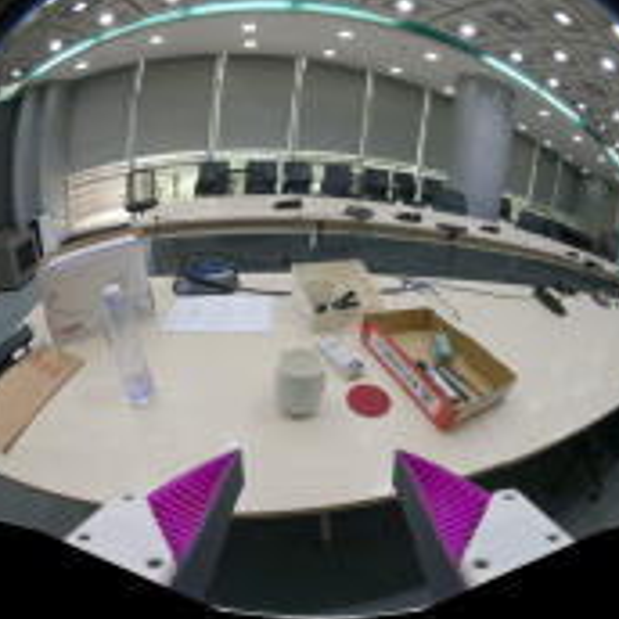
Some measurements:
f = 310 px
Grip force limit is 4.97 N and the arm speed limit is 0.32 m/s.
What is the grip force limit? The grip force limit is 4.97 N.
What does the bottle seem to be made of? It seems to be made of clear plastic.
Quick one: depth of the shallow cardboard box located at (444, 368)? 0.703 meters
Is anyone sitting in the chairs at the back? No, they're empty.
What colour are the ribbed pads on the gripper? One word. Purple
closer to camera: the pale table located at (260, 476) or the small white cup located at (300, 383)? the pale table
